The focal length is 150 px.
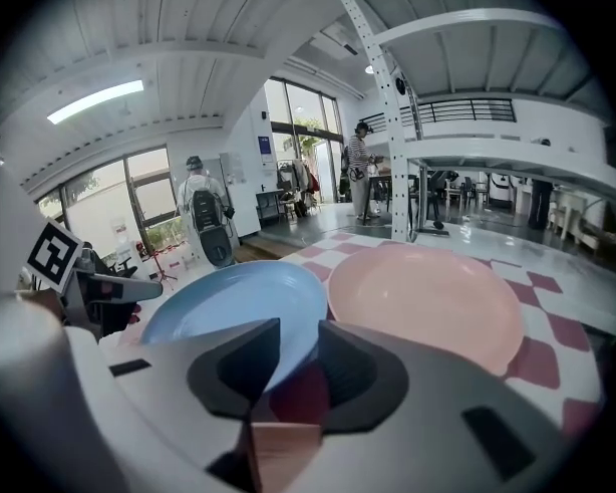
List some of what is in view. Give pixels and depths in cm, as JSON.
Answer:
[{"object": "blue plate", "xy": [228, 292], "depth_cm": 22.7}]

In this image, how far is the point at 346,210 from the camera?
12.625 feet

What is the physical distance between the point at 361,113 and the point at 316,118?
2192 millimetres

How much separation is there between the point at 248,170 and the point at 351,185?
2.198 m

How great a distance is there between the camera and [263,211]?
3.353m

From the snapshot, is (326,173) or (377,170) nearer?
(377,170)

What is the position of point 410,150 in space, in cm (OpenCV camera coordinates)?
(30.5, -28.2, 35.9)

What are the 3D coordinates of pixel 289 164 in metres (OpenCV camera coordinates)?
(-0.466, -2.157, 3.664)

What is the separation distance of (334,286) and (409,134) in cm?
678.0

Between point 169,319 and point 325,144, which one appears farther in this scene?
point 325,144

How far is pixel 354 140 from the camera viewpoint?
204.2 cm

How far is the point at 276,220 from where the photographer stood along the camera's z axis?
3605 mm

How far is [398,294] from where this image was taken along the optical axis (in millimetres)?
197

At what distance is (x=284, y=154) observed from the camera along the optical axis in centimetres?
387.3

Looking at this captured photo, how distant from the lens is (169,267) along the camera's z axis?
2.135m

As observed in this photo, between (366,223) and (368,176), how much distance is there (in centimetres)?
77.1

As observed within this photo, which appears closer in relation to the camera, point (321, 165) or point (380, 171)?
point (380, 171)

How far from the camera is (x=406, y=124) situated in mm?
4105
